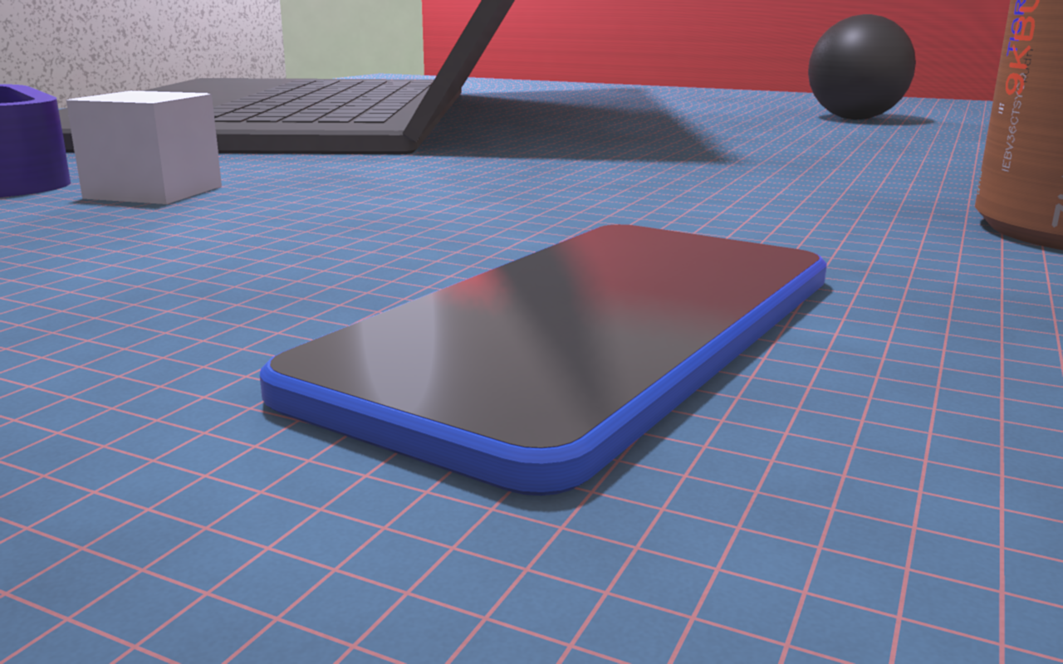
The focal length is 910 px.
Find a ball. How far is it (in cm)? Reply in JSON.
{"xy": [861, 66], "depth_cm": 56.8}
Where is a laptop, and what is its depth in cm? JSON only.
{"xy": [337, 104], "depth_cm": 56.1}
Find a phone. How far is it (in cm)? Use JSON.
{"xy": [546, 353], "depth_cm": 17.7}
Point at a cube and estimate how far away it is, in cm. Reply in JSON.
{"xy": [144, 145], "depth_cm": 33.8}
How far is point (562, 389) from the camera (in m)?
0.161
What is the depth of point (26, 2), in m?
0.755
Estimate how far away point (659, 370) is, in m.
0.170
